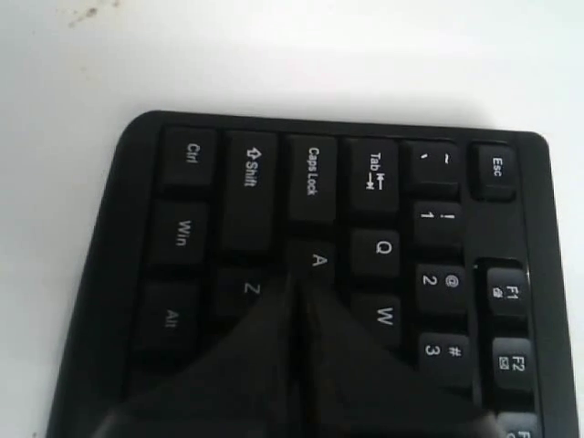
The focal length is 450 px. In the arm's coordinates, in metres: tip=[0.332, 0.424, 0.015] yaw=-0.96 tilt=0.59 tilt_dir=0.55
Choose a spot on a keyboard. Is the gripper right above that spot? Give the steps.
Keyboard: at (424, 224)
Going straight down, the gripper lands at: (291, 323)
Gap right in the picture ≈ 0.038 m
Gap up in the picture ≈ 0.030 m
Picture right, in the arm's axes = (cos(yaw), sin(yaw)) = (cos(-0.96), sin(-0.96)) = (0.574, -0.819)
Picture up, in the arm's axes = (-sin(yaw), cos(yaw)) = (0.819, 0.574)
Move = gap right × picture right + gap up × picture up = 0.038 × (0.574, -0.819) + 0.030 × (0.819, 0.574) = (0.046, -0.014) m
Target = tip + move = (0.332, 0.424) + (0.046, -0.014) = (0.378, 0.410) m
Distance to move = √(0.046² + (-0.014)²) = 0.048 m
Lined up (within 0.02 m)? 0.048 ≥ 0.02, so no
